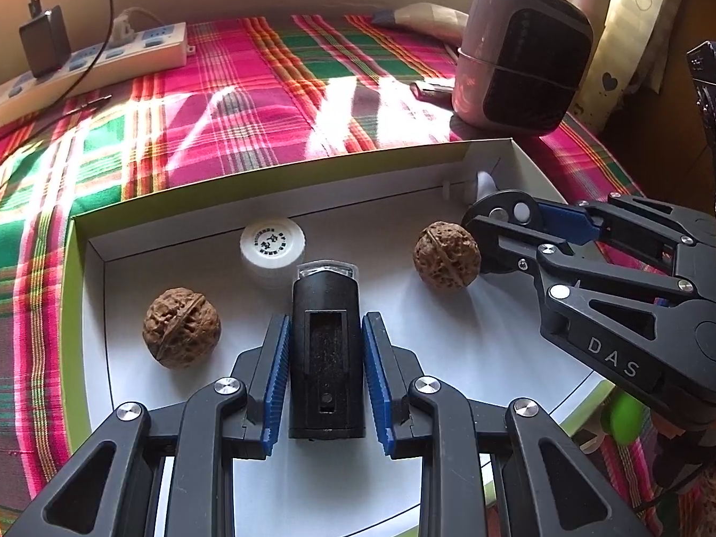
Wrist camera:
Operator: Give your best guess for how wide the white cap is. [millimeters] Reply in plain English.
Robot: Maybe 25 mm.
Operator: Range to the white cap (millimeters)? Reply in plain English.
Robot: The camera is 130 mm from the white cap.
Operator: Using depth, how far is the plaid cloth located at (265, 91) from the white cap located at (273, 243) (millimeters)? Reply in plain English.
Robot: That's roughly 156 mm.
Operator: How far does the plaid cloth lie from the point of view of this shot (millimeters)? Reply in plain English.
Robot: Its depth is about 232 mm.
